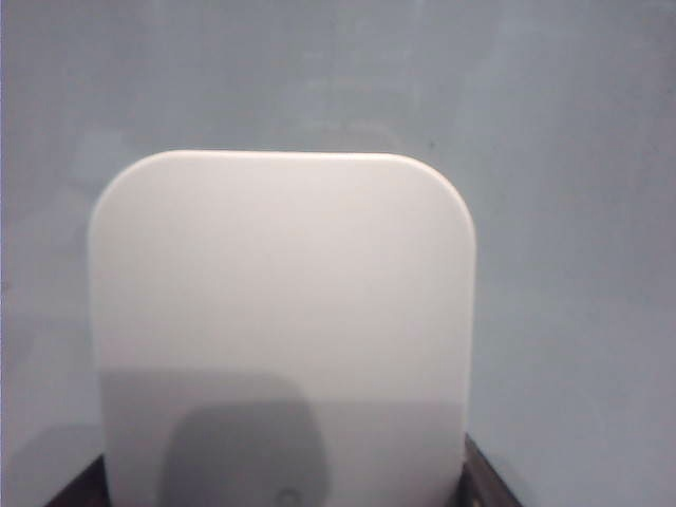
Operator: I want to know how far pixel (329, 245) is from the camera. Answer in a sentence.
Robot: I'd estimate 75 mm.
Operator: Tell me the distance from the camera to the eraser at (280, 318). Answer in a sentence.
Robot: It's 76 mm away.
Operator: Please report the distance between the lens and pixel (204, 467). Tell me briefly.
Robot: Maybe 76 mm.
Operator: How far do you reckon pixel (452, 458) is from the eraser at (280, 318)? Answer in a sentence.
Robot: I'd say 35 mm.
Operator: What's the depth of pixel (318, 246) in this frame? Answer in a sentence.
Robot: Its depth is about 75 mm.
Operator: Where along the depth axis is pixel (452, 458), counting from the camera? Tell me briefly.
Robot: Estimated at 77 mm.
